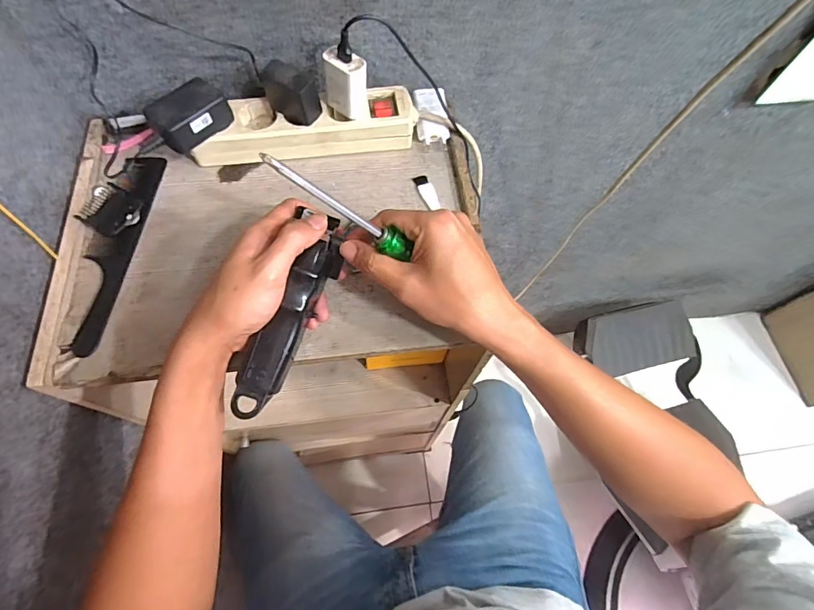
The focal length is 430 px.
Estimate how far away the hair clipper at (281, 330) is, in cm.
35.7
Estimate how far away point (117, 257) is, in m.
0.41
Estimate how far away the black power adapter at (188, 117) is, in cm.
41.6
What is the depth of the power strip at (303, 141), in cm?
46.2
